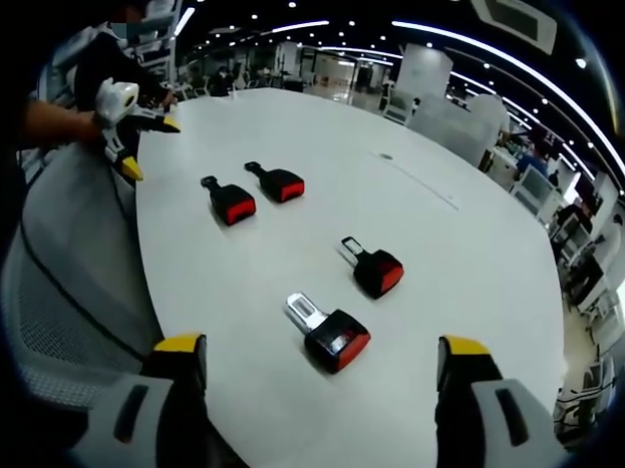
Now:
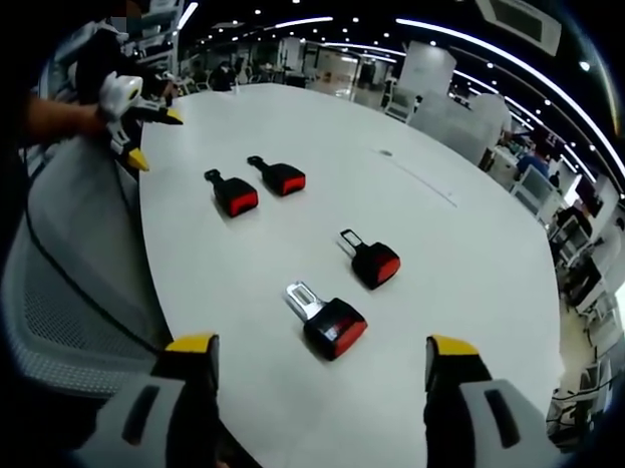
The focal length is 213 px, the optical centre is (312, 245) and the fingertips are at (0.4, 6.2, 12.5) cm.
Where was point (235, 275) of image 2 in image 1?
[232, 285]
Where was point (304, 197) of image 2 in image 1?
[303, 204]
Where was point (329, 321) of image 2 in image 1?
[331, 334]
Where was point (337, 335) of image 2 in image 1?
[339, 348]
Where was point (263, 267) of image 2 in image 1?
[261, 277]
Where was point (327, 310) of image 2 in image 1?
[329, 322]
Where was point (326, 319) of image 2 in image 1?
[328, 331]
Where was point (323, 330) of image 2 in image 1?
[325, 343]
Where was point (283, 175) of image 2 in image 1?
[281, 181]
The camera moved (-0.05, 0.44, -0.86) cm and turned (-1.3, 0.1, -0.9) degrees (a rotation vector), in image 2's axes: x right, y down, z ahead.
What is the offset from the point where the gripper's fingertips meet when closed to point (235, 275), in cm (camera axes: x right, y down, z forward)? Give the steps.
Same point in image 1: (232, 285)
Lens distortion: small
Without the rotation = (232, 285) rotated by (1.3, -0.1, 0.9) degrees = (231, 279)
Parallax in x = 231 - 235 = -4 px, too small to triangulate
Estimated depth ~ 23.0 cm
Right of the camera ~ -8.8 cm
Down from the camera ~ 3.4 cm
From the fingertips = (right, down, depth) - fingertips = (-8.8, 3.4, 23.0) - (0.4, 6.2, 12.5) = (-9.2, -2.8, 10.5) cm
Between the fingers? no
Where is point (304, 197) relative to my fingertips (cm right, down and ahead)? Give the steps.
Same point in image 1: (303, 204)
Lens distortion: small
Without the rotation = (303, 204) rotated by (1.3, -0.1, 0.9) degrees = (303, 199)
Parallax in y = 199 - 197 = 2 px, too small to triangulate
Estimated depth ~ 34.0 cm
Right of the camera = (x - centre x) * depth / focal length = (304 - 312) * 34.0 / 213 = -1.3 cm
Down from the camera = (y - centre y) * depth / focal length = (197 - 245) * 34.0 / 213 = -7.7 cm
From the fingertips = (right, down, depth) - fingertips = (-1.3, -7.7, 34.0) - (0.4, 6.2, 12.5) = (-1.7, -13.9, 21.5) cm
Between the fingers? no
